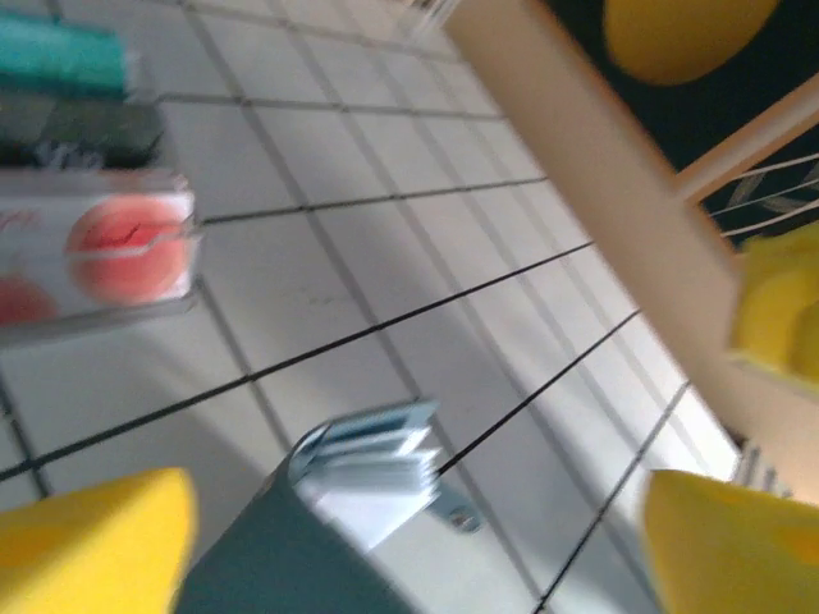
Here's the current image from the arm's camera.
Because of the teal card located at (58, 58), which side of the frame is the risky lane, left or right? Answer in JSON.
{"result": "left"}
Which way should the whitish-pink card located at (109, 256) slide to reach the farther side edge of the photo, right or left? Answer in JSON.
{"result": "right"}
